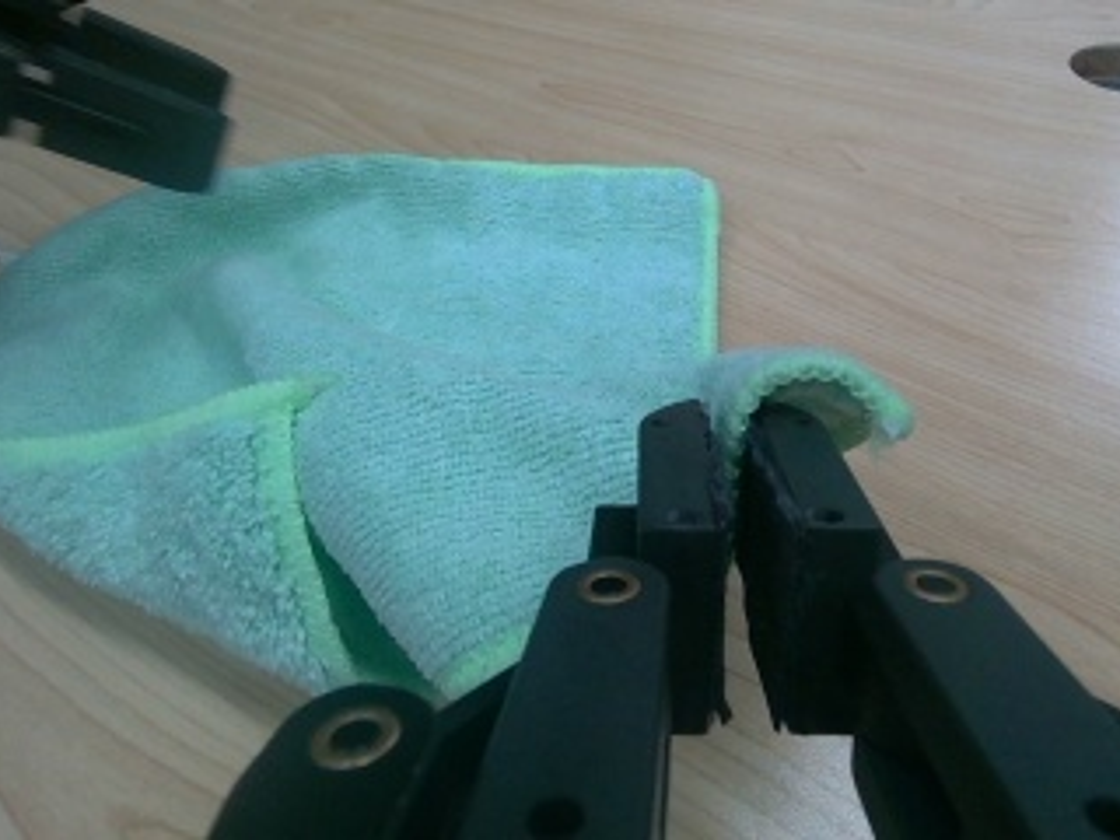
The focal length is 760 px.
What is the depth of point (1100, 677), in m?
0.16
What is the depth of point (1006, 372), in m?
0.21
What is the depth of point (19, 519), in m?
0.18
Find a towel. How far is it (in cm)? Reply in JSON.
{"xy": [309, 376], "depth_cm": 18.8}
